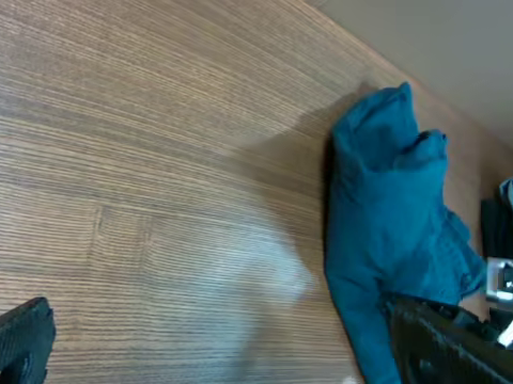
Check the distance from my fingertips to the brighter blue garment at pixel <398, 250>. I need it in meters. Tell me briefly.

Estimated at 0.273 meters.

